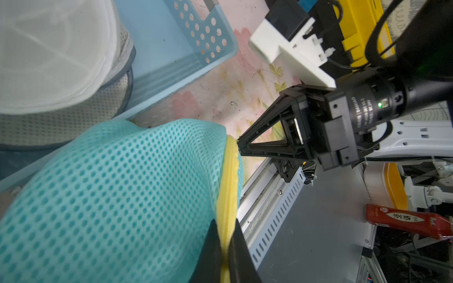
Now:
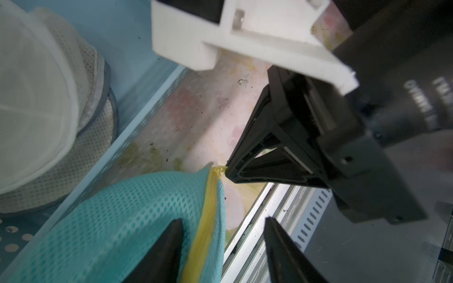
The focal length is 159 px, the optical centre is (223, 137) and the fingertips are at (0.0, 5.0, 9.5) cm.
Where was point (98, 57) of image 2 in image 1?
[130, 39]
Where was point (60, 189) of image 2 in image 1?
[51, 135]
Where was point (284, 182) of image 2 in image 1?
[279, 154]
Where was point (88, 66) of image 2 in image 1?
[120, 41]
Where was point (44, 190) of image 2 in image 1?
[34, 132]
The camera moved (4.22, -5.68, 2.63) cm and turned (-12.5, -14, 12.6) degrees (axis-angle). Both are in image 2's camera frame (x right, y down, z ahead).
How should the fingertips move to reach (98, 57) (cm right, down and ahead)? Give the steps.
Same point in image 1: (130, 39)
Lens distortion: small
With the camera's turn undone = (130, 39) rotated by (12.5, 14, -12.6) degrees = (144, 21)
Disparity in x = 144 - 98 = 46 px
Pixels from centre = 144 - 223 = -79 px
Depth = (focal length * move right - pixels from centre * move ahead) / disparity = (159 * 4.22 - (-79) * 2.63) / 46 = (670.98 - (-207.77)) / 46 = 878.75 / 46 = 19.1 cm
Right of the camera ~ -15.0 cm
Down from the camera ~ -9.0 cm
Offset = (right, down, depth) - fingertips = (-15.0, -9.0, 19.1) - (0.0, 5.0, 9.5) = (-15.0, -14.0, 9.6) cm
Between the fingers? no
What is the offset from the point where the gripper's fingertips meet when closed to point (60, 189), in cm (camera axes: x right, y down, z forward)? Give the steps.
Same point in image 1: (51, 135)
Lens distortion: small
With the camera's turn undone = (51, 135) rotated by (12.5, 14, -12.6) degrees = (118, 131)
Disparity in x = 118 - 60 = 58 px
Pixels from centre = 118 - 223 = -105 px
Depth = (focal length * move right - pixels from centre * move ahead) / disparity = (159 * 4.22 - (-105) * 2.63) / 58 = (670.98 - (-276.15)) / 58 = 947.13 / 58 = 16.3 cm
Right of the camera ~ -16.7 cm
Down from the camera ~ 4.9 cm
Offset = (right, down, depth) - fingertips = (-16.7, 4.9, 16.3) - (0.0, 5.0, 9.5) = (-16.7, -0.1, 6.8) cm
Between the fingers? no
